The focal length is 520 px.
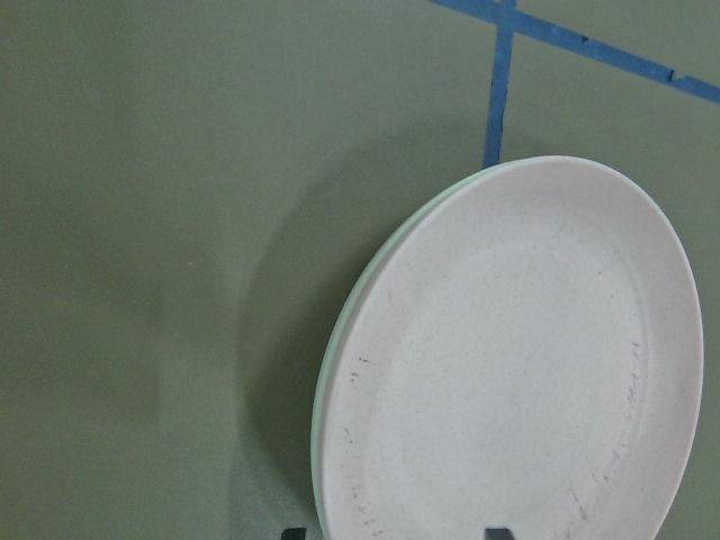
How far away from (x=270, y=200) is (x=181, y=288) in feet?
0.15

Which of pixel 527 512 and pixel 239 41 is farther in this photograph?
pixel 527 512

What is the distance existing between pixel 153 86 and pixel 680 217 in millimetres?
294

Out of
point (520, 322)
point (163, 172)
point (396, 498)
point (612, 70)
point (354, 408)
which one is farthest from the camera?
point (612, 70)

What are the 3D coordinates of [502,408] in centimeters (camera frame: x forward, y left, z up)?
(25.2, -6.8, -6.5)

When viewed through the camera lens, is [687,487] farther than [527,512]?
Yes

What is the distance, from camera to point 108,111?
17.6 cm

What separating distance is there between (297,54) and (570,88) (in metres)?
0.14

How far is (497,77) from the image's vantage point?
243 mm

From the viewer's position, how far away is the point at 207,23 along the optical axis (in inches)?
7.35

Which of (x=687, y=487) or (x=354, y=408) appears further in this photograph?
(x=687, y=487)

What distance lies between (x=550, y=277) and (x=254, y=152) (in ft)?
0.50

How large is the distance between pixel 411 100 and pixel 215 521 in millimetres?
191

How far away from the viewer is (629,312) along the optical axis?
0.28m

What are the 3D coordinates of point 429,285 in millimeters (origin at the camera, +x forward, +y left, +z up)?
(222, -29, -5)

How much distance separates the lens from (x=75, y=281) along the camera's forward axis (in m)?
0.18

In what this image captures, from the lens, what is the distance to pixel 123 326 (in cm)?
18.5

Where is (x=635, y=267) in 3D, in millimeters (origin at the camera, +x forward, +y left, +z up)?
(269, -141, 3)

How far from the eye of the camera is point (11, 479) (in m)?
0.17

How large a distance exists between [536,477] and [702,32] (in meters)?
0.27

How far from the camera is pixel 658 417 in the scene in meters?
0.29

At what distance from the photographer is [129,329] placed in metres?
0.19

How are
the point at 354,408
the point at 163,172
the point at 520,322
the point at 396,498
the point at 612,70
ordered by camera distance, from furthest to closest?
the point at 612,70
the point at 520,322
the point at 396,498
the point at 354,408
the point at 163,172
